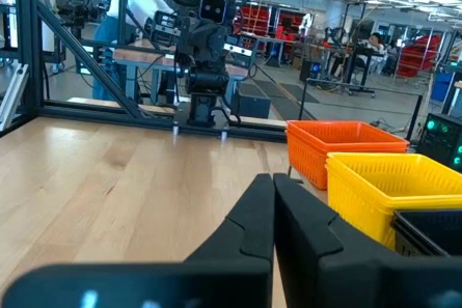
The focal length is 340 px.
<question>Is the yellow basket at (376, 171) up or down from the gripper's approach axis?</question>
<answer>down</answer>
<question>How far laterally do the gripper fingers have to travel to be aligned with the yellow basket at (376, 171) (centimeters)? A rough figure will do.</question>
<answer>right 16 cm</answer>
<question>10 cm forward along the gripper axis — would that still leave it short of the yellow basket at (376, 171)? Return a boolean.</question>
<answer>true</answer>
